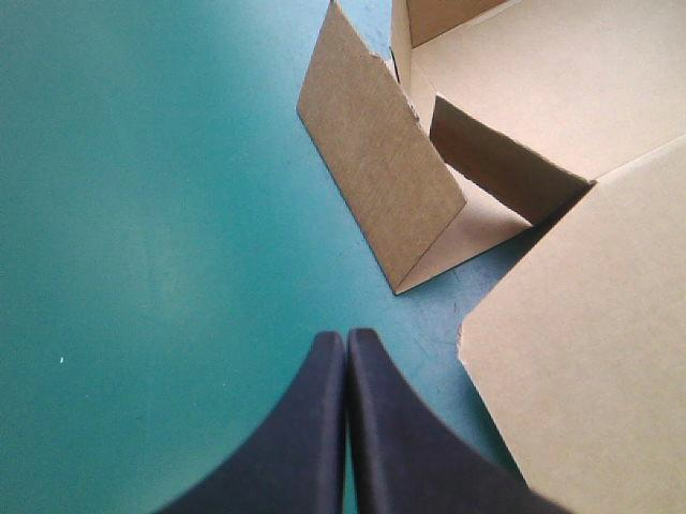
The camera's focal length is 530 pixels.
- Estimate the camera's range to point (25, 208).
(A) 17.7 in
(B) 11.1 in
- A
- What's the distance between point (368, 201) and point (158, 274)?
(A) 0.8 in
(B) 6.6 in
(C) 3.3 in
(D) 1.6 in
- B
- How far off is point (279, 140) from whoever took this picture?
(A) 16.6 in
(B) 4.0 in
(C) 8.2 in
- A
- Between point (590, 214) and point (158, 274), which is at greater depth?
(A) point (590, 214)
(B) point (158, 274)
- B
